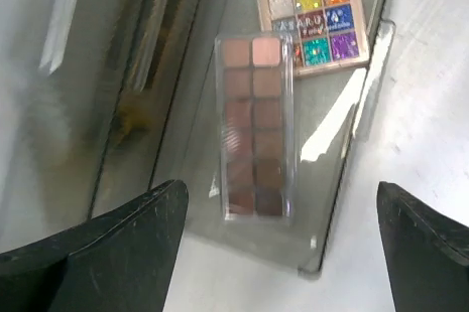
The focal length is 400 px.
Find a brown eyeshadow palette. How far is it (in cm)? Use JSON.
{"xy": [253, 62], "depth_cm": 26.9}
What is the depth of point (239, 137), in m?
0.28
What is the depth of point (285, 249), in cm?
28.8
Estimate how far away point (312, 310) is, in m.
0.28
